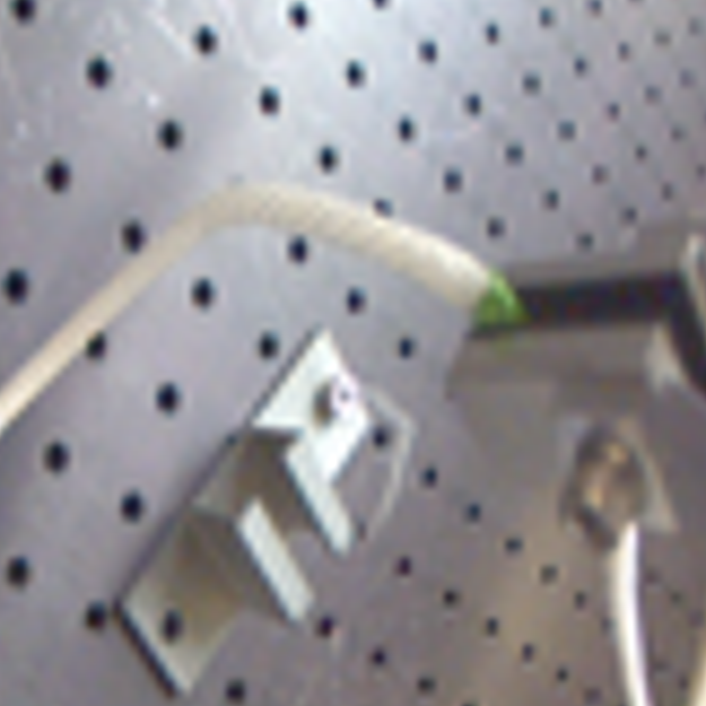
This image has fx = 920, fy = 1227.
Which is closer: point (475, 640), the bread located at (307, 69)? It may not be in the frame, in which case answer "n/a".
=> n/a
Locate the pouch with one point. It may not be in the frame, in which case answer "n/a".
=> n/a
Going by depth from the camera, is the grey clip located at (274, 509) the nearer one relative to point (701, 196)? Return a boolean. It may not be in the frame, in which case answer "n/a".
=> true
